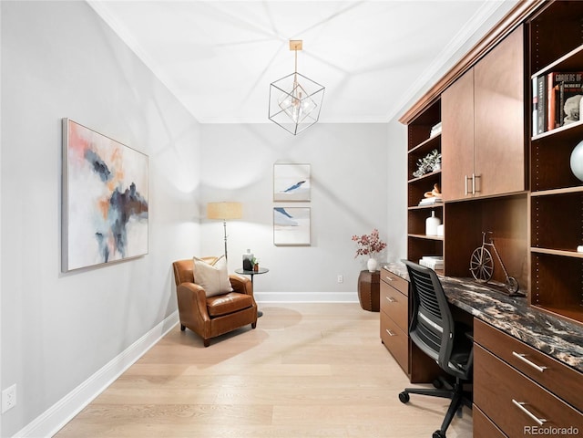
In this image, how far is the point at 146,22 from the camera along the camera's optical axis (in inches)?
91.6

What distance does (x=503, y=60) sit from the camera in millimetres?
1642

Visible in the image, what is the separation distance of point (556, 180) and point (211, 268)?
293 centimetres

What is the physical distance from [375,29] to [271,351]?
3.02 m

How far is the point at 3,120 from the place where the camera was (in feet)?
4.72

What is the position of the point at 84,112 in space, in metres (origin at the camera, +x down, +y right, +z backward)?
(-0.74, -1.44, -2.02)

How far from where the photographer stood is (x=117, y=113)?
240cm

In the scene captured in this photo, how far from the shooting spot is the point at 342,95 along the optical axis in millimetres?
3672

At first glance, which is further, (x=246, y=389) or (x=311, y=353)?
(x=311, y=353)

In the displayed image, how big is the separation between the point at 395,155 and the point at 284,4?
2.66 meters

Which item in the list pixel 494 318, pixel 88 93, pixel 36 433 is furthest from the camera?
pixel 88 93

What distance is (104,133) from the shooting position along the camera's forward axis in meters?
2.24

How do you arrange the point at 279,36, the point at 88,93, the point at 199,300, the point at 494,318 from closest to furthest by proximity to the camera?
1. the point at 494,318
2. the point at 88,93
3. the point at 279,36
4. the point at 199,300

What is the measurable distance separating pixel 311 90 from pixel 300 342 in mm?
2909

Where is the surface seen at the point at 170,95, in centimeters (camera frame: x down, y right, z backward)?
(-149, -146, -350)

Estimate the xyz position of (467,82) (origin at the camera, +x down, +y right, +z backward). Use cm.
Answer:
(-93, 121, -199)

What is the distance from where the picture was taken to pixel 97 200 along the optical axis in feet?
6.93

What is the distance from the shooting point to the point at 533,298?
4.75ft

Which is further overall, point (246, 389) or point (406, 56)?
point (406, 56)

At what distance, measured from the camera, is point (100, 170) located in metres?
2.15

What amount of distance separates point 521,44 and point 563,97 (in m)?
0.38

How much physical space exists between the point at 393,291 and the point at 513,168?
1.41 metres

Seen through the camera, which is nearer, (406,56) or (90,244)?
(90,244)
